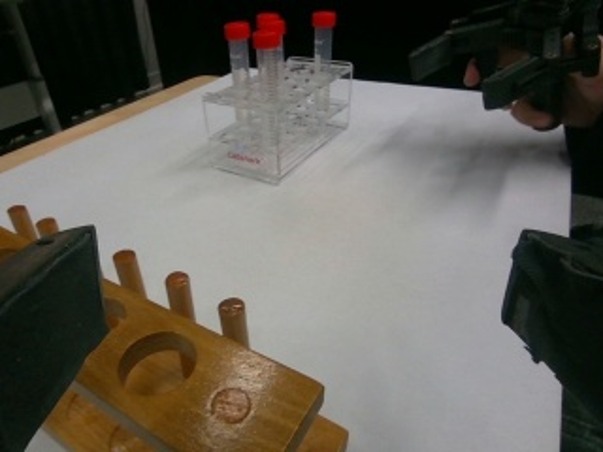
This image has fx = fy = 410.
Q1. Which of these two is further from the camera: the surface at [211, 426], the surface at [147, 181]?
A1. surface at [147, 181]

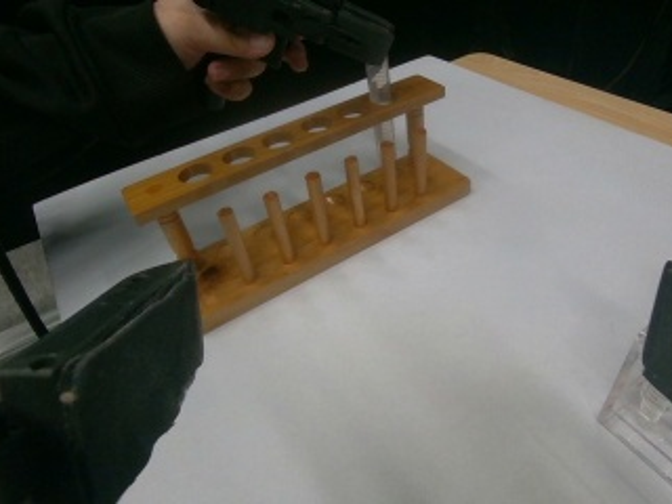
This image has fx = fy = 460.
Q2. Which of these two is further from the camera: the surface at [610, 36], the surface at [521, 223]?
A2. surface at [610, 36]

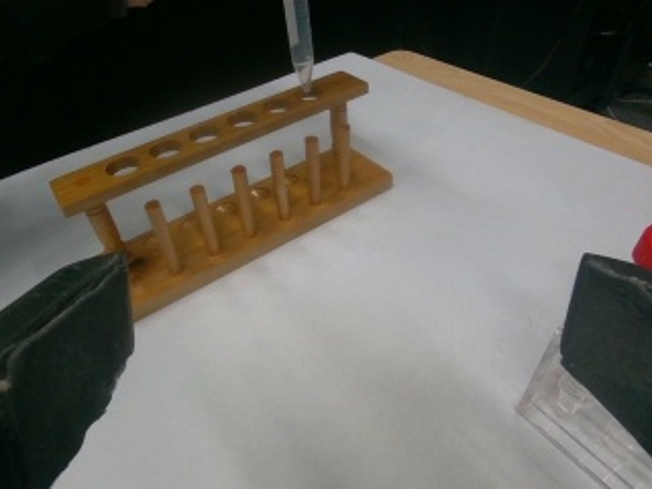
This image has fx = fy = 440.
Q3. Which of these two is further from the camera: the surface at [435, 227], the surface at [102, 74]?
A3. surface at [102, 74]

